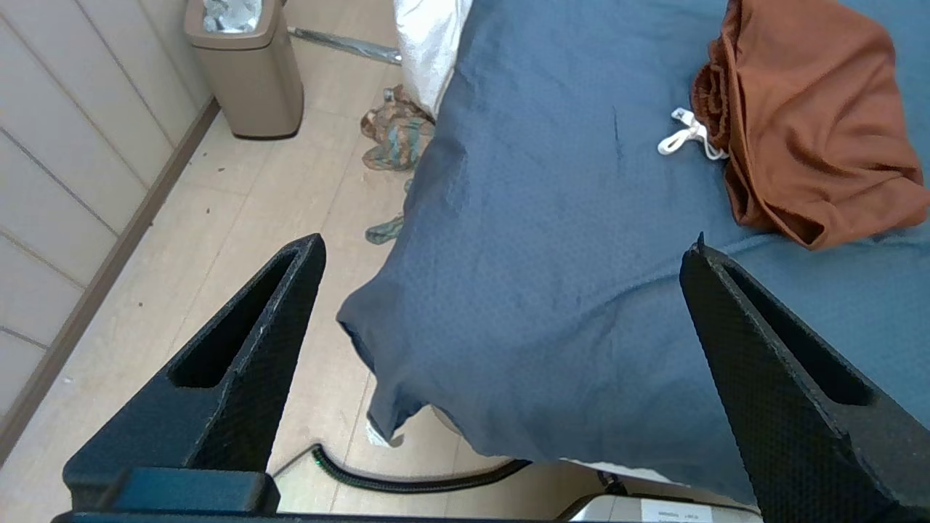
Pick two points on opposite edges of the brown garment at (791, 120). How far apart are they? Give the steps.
Physical size ≈ 19.6 cm
Opposite edges: (707, 141), (900, 94)
Apparent size = sqrt((900 - 707)^2 + (141 - 94)^2) = 199 px
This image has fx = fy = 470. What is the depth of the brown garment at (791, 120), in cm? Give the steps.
Distance = focal length * physical size / apparent size = 470 * 19.6 / 199 = 46.3 cm
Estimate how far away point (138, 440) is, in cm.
6.9
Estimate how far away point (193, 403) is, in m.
0.07
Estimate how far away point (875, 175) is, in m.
0.43
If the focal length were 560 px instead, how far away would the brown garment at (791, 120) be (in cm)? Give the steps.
Distance = focal length * physical size / apparent size = 560 * 19.6 / 199 = 55.2 cm
